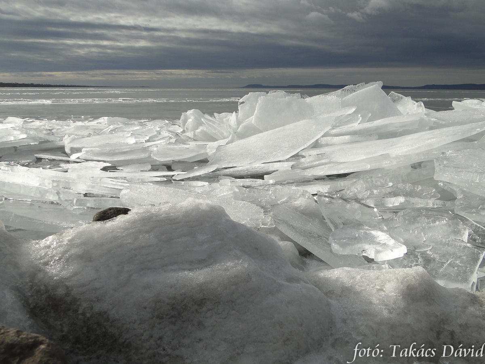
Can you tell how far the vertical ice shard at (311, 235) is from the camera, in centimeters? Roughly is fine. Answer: The vertical ice shard at (311, 235) sits about 163 centimeters away.
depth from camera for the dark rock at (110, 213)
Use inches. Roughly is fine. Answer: Approximately 61 inches.
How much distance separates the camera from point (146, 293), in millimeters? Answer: The camera is 1081 millimeters from point (146, 293).
